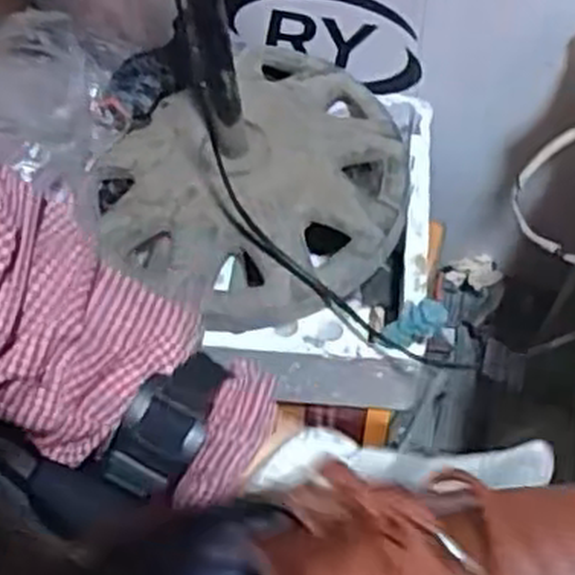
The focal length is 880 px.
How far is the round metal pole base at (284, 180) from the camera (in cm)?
75.7
